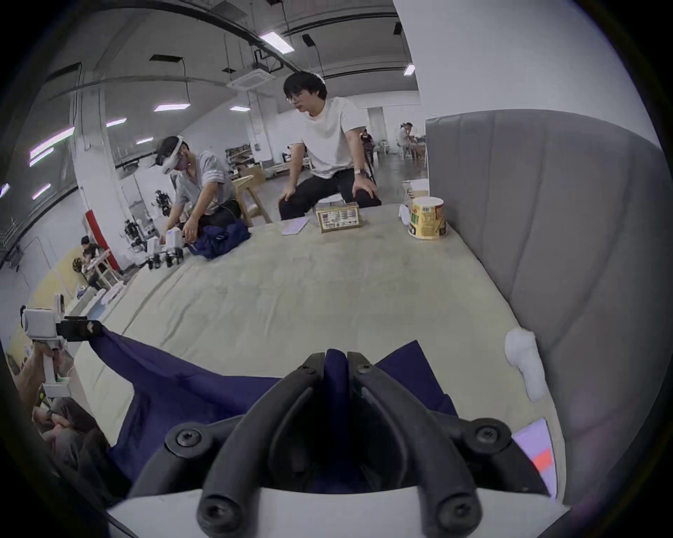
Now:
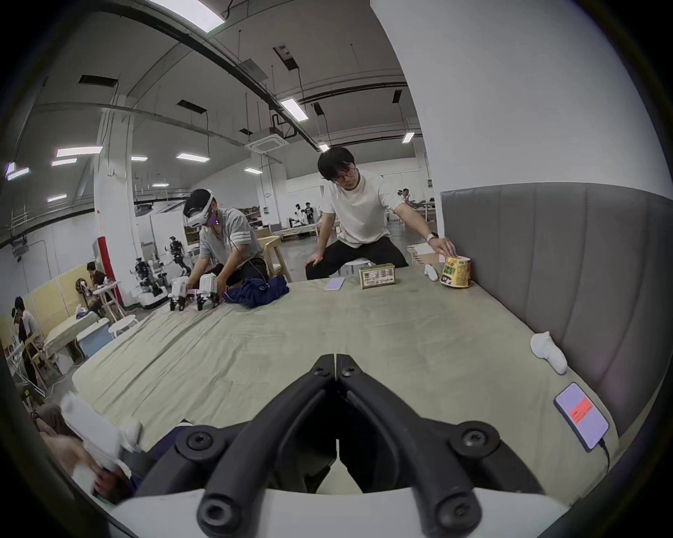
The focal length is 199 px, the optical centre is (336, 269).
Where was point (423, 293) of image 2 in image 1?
[388, 241]
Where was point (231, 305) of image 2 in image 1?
[194, 258]
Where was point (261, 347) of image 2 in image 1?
[204, 306]
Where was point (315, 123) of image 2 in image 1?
[304, 55]
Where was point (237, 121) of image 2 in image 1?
[217, 62]
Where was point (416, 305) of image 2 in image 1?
[373, 256]
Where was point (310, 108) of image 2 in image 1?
[298, 39]
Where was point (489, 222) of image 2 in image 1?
[477, 159]
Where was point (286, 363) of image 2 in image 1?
[218, 325]
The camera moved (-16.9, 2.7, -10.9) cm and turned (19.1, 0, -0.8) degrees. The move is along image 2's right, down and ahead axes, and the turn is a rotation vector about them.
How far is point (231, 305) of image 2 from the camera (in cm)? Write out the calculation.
In image 1: (194, 258)
Lens distortion: too large to triangulate
Estimated depth: about 92.3 cm
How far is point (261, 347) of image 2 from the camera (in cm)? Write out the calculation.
In image 1: (204, 306)
Lens distortion: too large to triangulate
Estimated depth: about 55.1 cm
